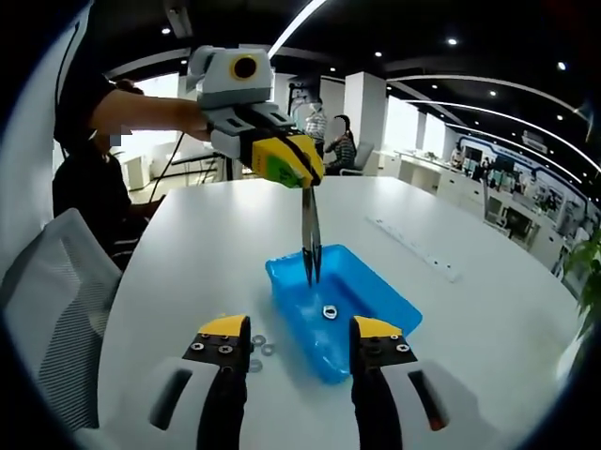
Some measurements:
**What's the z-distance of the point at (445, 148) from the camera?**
487.8 centimetres

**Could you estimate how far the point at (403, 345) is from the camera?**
6.9 centimetres

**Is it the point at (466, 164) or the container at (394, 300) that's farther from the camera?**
The point at (466, 164)

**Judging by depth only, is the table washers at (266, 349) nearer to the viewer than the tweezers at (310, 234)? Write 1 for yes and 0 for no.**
0

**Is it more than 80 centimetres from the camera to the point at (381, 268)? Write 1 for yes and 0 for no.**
0

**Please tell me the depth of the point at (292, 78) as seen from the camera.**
163.4 centimetres

